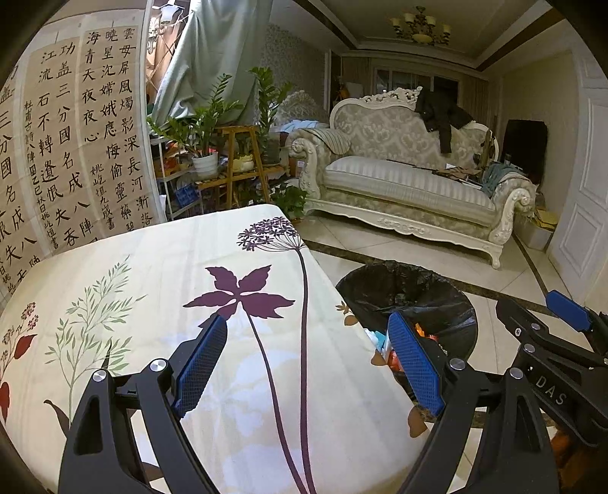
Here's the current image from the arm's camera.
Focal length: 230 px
* **depth of the point at <250, 187>:** 1356 millimeters.
* **farther item, the point at <188, 127> vs the point at <132, 352>:** The point at <188, 127>.
* **camera depth of the point at <144, 164>:** 833 millimeters.
* **estimated depth of the point at <158, 259>:** 339 millimeters.
* **nearest to cam (the point at <256, 130>|the point at <127, 273>):** The point at <127, 273>.
* **true distance the point at <256, 130> to the point at <127, 273>:** 1112 millimeters.
* **the point at <188, 127> → the point at <158, 259> length:** 1102 millimeters.
* **distance between the point at <144, 164> and the point at <132, 352>:** 1005 millimeters.
